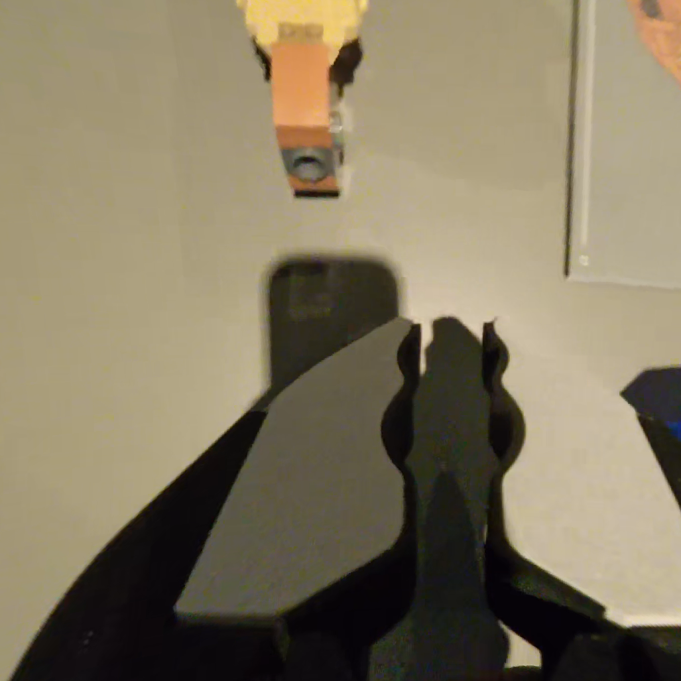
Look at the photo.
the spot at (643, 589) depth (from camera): 2.3 inches
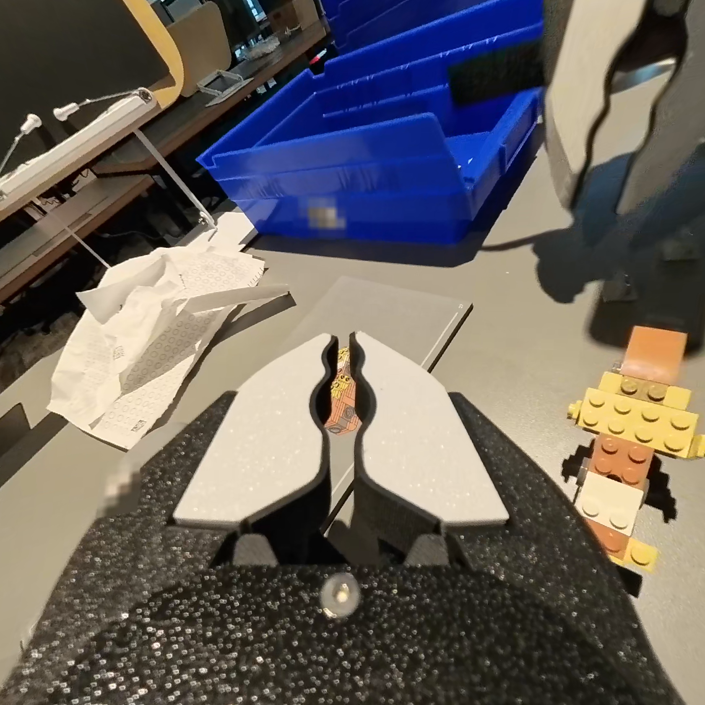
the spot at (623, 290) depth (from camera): 8.0 inches
